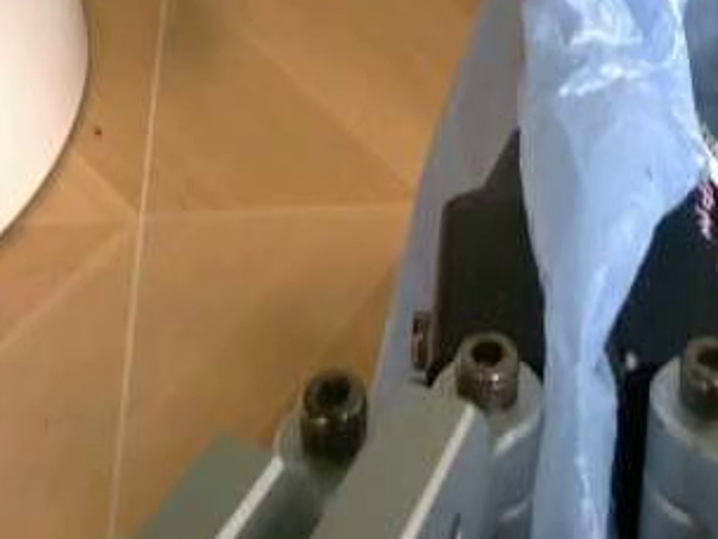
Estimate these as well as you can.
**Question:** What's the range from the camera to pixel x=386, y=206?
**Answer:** 56.5 cm

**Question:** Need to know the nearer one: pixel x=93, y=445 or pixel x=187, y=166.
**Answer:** pixel x=93, y=445

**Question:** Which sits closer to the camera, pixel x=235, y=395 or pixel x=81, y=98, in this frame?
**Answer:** pixel x=235, y=395

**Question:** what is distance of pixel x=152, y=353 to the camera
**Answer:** 50.6 cm

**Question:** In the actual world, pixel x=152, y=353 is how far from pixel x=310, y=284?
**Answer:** 10.2 cm

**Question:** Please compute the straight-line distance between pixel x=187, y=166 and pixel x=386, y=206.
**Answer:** 14.2 cm

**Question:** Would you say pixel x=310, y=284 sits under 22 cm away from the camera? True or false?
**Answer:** false

